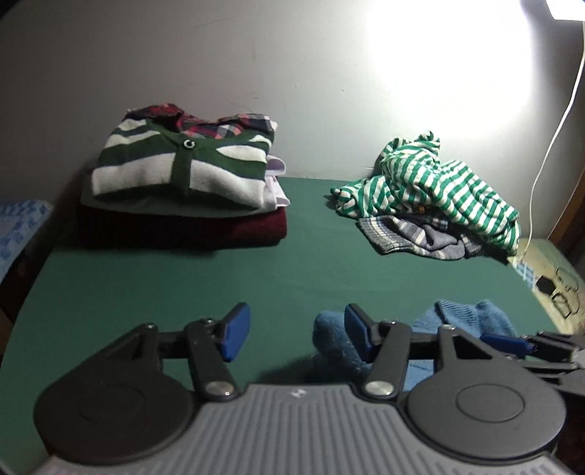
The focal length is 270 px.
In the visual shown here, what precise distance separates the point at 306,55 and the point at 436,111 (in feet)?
0.995

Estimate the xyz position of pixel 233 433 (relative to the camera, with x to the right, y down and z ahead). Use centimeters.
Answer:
(-1.4, 3.8, 4.4)

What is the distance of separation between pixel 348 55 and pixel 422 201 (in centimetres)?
28.6

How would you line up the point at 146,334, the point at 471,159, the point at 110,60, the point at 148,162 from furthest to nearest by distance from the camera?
the point at 471,159, the point at 110,60, the point at 148,162, the point at 146,334

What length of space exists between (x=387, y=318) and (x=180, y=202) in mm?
263

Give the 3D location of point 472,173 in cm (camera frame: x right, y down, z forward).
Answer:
(33.3, -13.5, 44.1)

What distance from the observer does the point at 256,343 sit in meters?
0.239

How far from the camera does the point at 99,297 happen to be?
9.04 inches

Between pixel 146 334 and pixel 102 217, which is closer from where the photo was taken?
pixel 146 334

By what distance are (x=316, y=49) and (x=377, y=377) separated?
47.8cm

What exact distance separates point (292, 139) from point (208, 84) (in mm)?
182

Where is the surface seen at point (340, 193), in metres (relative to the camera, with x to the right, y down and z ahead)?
(0.064, -0.079, 0.434)

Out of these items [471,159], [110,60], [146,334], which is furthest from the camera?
[471,159]

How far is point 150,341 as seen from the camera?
0.262 feet

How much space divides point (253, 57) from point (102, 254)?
1.217 ft

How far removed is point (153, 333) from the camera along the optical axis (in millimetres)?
85

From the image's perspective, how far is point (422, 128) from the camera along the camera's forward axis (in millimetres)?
508

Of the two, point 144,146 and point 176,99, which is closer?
point 144,146

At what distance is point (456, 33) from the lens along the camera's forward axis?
369 millimetres

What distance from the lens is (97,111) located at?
338 mm

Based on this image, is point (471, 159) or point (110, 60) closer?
point (110, 60)

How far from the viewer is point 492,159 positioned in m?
0.595

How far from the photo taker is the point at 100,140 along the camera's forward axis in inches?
14.70
